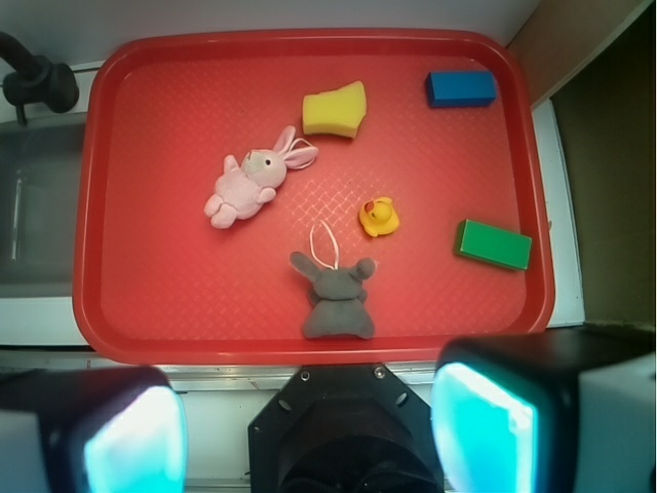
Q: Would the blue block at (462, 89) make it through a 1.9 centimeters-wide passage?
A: No
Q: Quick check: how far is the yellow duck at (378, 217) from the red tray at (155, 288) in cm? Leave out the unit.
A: 20.2
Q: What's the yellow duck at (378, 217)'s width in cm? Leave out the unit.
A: 2.9
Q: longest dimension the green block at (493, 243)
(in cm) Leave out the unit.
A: 6.4
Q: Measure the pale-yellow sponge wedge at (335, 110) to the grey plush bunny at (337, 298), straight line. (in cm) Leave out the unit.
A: 15.5
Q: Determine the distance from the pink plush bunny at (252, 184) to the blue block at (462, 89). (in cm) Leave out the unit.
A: 20.9
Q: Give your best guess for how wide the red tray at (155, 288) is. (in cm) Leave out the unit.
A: 41.0
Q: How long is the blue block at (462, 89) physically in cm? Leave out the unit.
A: 6.4
